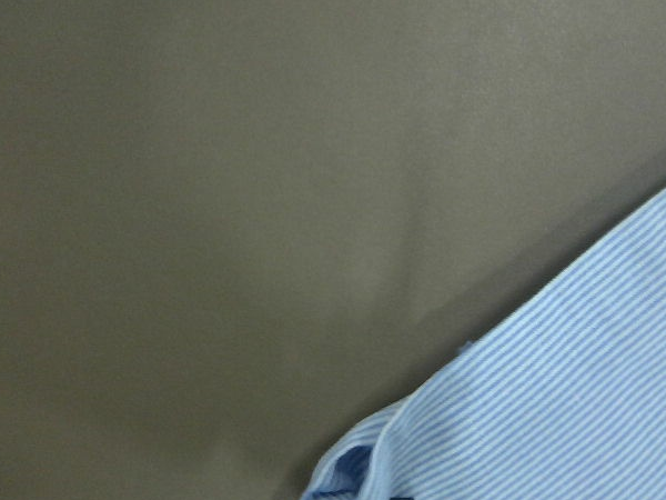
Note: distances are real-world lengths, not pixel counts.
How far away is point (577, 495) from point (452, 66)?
13.9cm

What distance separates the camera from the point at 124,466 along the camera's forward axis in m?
0.143

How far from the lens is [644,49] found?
7.07 inches

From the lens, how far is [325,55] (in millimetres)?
157

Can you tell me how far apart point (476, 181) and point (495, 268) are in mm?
29

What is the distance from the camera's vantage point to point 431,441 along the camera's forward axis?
148 millimetres

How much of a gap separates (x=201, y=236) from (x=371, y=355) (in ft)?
0.203

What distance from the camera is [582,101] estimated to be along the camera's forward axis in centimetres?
17.4

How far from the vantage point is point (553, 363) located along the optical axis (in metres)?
0.156

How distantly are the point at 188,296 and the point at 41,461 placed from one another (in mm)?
58

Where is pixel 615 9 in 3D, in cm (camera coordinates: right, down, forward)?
(9.8, -8.4, 17.8)

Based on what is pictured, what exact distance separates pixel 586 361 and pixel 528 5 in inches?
4.62

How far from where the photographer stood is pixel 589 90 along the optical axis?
6.88 inches

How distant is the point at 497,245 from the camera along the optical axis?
0.167 metres

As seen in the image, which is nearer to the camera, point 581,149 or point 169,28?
point 169,28

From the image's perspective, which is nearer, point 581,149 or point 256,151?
point 256,151

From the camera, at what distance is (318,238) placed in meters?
0.155

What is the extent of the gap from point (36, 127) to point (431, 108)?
11.5cm

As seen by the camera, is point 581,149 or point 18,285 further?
point 581,149

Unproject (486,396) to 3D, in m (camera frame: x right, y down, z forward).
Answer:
(0.045, 0.043, 0.151)

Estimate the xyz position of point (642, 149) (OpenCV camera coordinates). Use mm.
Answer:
(108, -35, 178)
